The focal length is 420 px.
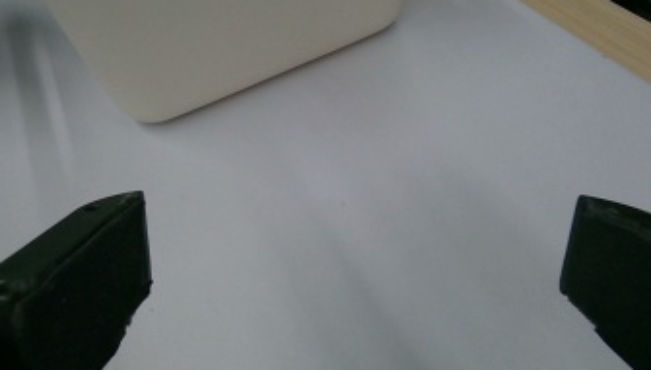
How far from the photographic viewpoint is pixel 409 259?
0.798ft

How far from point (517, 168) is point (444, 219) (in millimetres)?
64

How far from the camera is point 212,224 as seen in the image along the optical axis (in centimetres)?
26.1

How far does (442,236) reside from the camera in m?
0.251

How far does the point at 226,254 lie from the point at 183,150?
3.55 inches

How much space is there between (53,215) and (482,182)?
278mm

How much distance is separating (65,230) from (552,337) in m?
0.226

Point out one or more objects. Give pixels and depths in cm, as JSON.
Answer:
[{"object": "bin", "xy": [212, 18], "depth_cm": 25.7}]

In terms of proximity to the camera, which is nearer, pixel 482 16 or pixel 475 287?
pixel 475 287

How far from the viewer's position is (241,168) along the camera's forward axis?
285 millimetres

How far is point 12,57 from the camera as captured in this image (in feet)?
1.192

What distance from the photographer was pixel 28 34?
0.382m

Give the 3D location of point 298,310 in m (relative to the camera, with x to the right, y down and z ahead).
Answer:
(-0.015, 0.067, 0.229)

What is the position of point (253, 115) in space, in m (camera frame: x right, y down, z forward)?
(-0.054, -0.051, 0.312)

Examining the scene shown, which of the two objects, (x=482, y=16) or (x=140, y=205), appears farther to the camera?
(x=482, y=16)

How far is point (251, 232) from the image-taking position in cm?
25.7

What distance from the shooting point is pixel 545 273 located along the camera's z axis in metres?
0.235

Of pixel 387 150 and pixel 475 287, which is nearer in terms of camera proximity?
pixel 475 287
